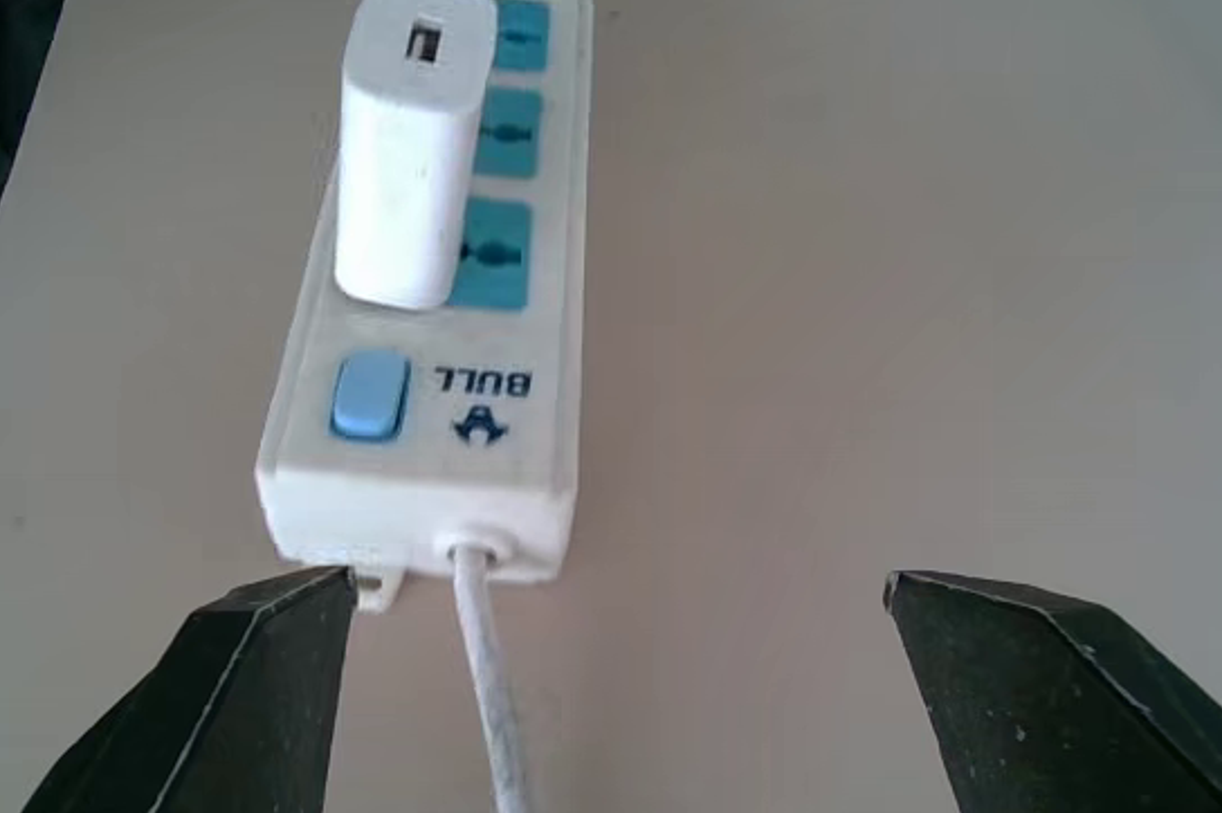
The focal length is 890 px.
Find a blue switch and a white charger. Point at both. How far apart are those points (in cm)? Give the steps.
Blue switch: at (369, 396), depth ≈ 16.2 cm
White charger: at (405, 140), depth ≈ 14.6 cm
Offset across the image ≈ 4.2 cm
Depth offset = 16.2 - 14.6 = 1.6 cm
Straight-line distance = sqrt(offset across the image^2 + depth offset^2) = sqrt(4.2^2 + 1.6^2) = 4.5 cm
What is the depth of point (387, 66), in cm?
14.5
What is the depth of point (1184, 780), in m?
0.061
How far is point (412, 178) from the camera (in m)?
0.152
